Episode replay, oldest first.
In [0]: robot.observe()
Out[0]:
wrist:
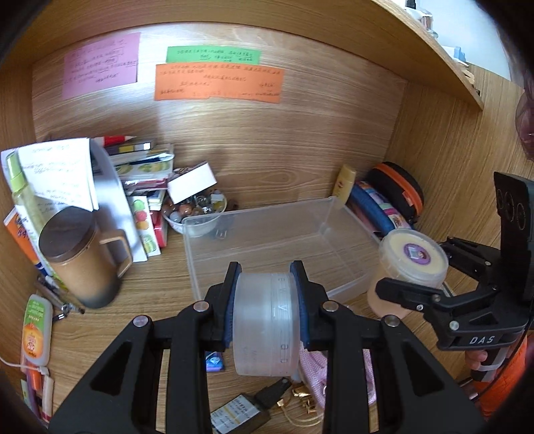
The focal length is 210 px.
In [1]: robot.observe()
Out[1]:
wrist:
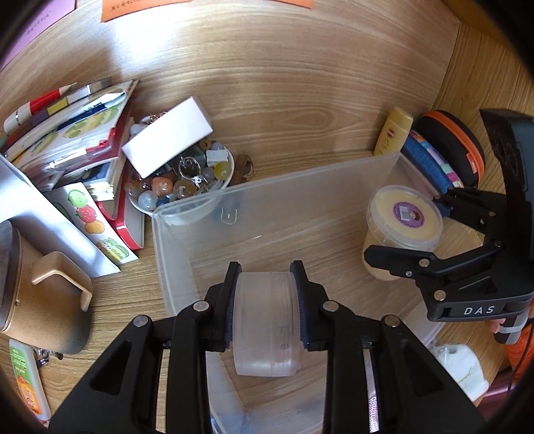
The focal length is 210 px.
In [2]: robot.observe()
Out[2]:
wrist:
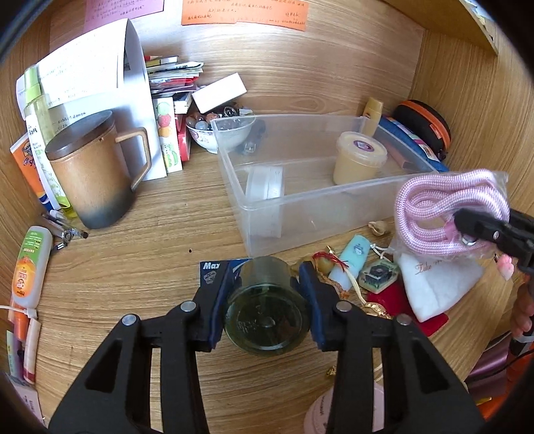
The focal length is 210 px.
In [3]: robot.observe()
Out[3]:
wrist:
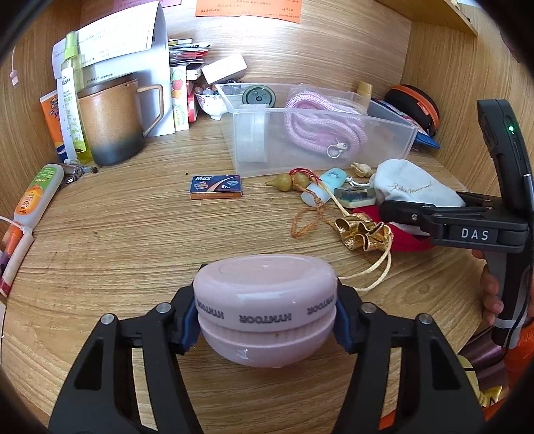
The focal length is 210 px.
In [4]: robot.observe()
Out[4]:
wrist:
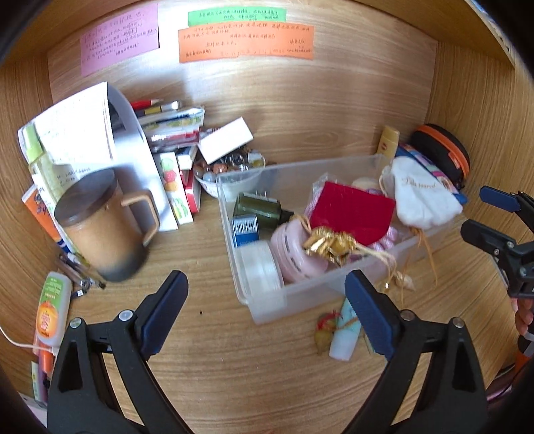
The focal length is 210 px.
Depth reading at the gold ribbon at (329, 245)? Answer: 155mm
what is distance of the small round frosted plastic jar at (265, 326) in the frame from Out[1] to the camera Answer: 83mm
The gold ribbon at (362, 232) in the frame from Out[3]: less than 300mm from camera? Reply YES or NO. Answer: YES
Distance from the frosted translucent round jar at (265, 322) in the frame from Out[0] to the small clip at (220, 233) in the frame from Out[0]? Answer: 226mm
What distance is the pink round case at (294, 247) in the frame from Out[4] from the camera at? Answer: 172mm
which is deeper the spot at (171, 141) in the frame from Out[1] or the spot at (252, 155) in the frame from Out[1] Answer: the spot at (252, 155) in the frame from Out[1]
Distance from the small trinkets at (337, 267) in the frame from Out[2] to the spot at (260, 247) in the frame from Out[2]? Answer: 69mm
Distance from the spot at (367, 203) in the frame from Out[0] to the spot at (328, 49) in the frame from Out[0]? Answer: 315mm
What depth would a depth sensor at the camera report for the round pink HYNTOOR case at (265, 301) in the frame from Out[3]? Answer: 57mm
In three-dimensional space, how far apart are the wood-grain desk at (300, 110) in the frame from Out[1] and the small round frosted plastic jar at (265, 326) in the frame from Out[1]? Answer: 239mm
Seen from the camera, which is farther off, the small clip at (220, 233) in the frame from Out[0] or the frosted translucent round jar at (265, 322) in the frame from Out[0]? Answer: the small clip
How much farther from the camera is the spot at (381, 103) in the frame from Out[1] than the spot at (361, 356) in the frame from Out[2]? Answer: 203mm
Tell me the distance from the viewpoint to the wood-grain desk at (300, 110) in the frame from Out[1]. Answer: 232mm
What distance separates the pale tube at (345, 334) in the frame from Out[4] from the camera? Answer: 154mm
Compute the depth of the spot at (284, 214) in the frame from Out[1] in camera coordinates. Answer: 192mm
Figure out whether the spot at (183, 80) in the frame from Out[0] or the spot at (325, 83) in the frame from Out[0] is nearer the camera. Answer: the spot at (183, 80) in the frame from Out[0]
